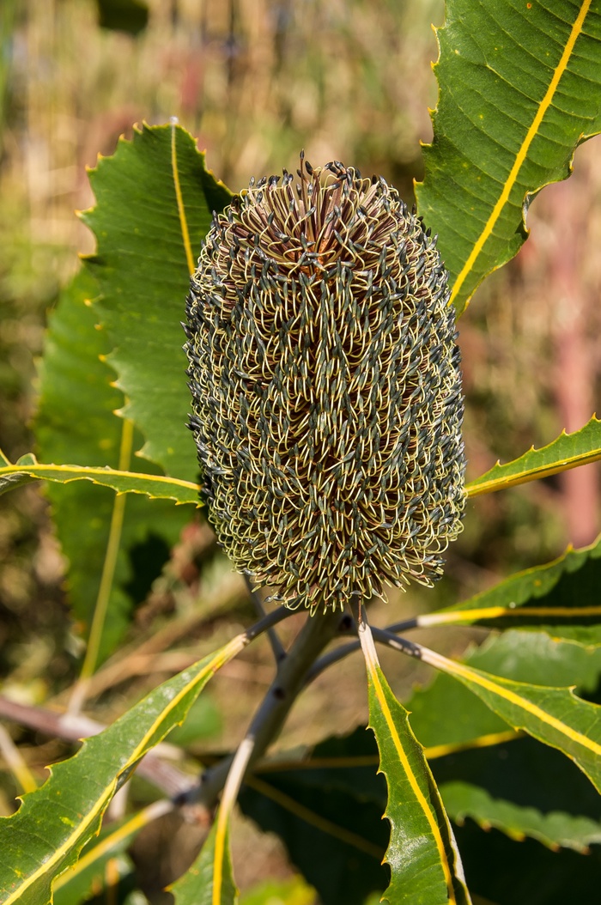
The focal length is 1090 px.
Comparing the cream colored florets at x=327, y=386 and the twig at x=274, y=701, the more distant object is the twig.
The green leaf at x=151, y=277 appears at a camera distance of 14.1 in.
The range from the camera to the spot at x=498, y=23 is 12.1 in.
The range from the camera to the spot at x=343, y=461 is 12.2 in.
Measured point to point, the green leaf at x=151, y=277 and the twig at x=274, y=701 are 5.8 in apart.
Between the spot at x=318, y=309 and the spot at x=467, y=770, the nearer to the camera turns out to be the spot at x=318, y=309.
